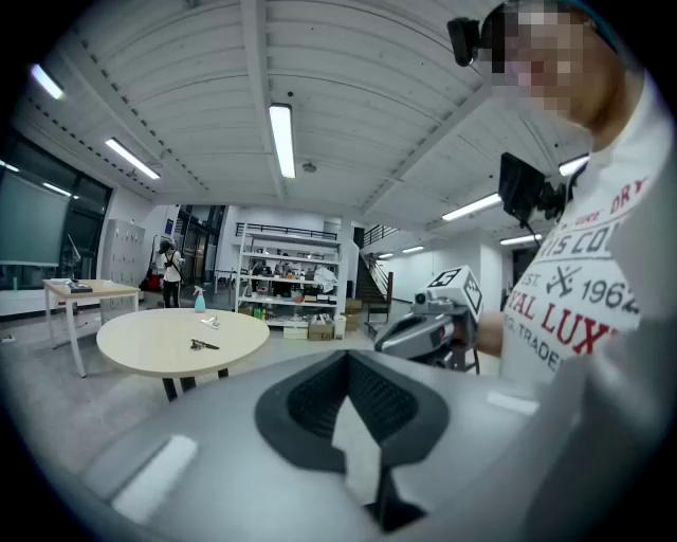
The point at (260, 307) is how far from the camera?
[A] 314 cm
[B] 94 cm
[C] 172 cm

A

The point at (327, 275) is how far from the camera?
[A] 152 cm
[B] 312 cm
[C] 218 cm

B

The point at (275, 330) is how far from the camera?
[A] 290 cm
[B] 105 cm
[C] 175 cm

A

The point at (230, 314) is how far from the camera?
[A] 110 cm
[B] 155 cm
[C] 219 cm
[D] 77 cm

A

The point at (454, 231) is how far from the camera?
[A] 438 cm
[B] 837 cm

A

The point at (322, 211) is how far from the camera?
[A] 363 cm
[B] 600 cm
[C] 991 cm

A

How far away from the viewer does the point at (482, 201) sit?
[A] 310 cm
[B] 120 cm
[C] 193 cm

C

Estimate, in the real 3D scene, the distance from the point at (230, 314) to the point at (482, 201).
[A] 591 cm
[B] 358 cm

B

